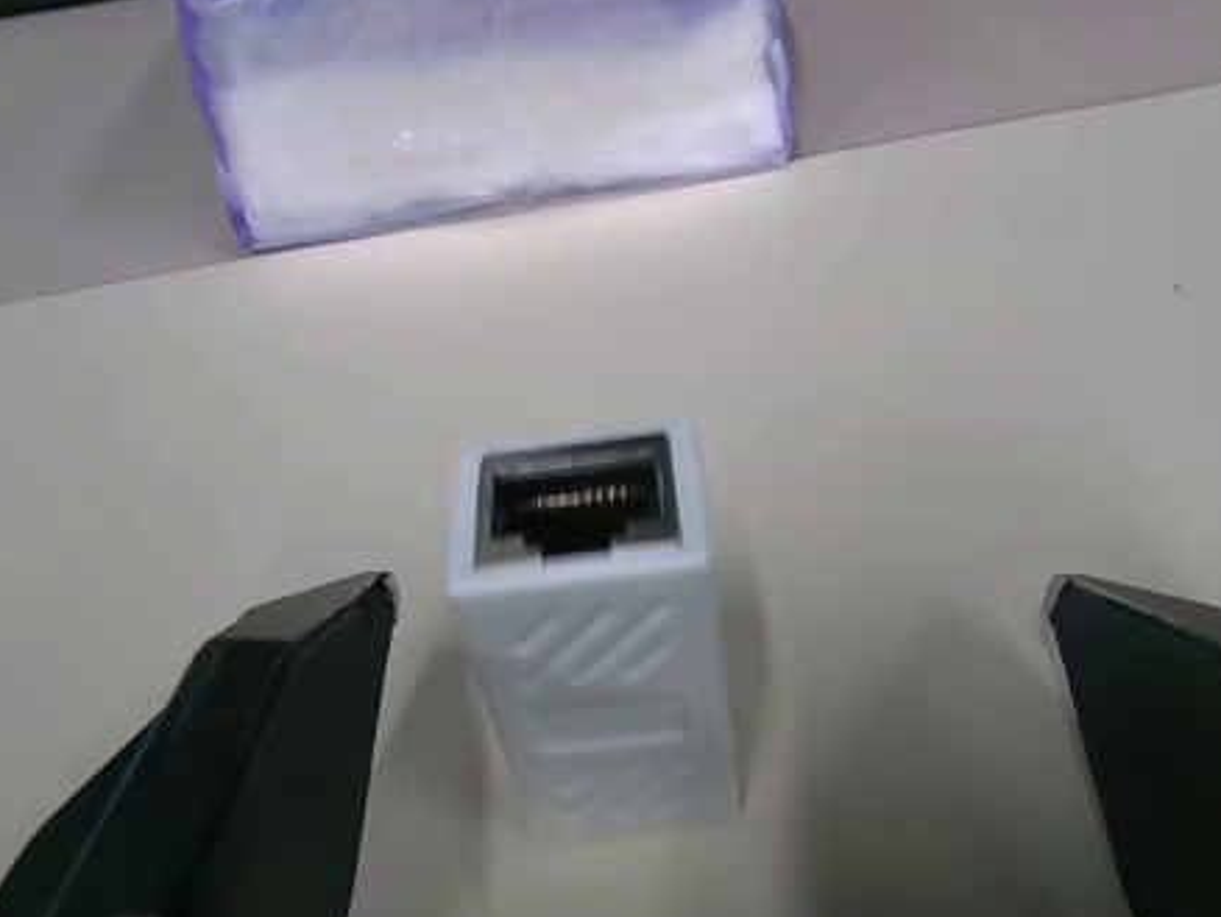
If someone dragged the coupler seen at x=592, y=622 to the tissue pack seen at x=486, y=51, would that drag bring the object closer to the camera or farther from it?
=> farther
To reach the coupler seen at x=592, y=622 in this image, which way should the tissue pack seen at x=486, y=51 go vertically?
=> down
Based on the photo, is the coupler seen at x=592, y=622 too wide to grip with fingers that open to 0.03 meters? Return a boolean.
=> false
